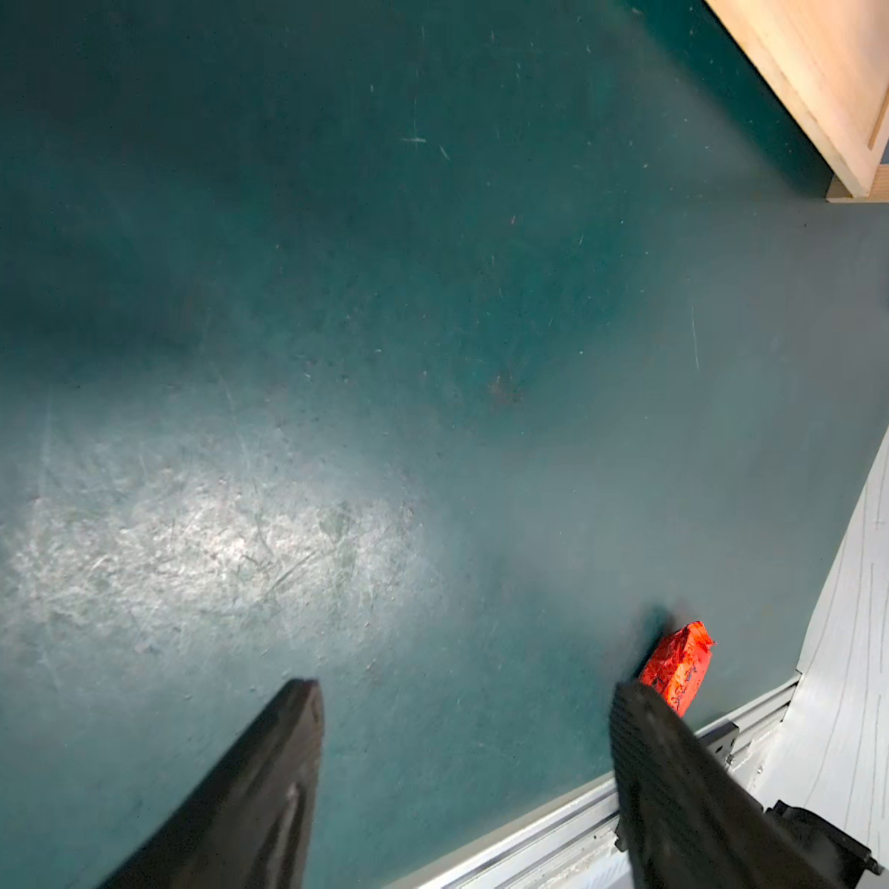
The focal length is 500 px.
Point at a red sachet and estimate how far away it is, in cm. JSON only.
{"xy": [677, 664], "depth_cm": 35.6}
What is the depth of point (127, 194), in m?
0.122
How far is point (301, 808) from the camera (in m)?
0.079
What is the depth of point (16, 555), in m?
0.130
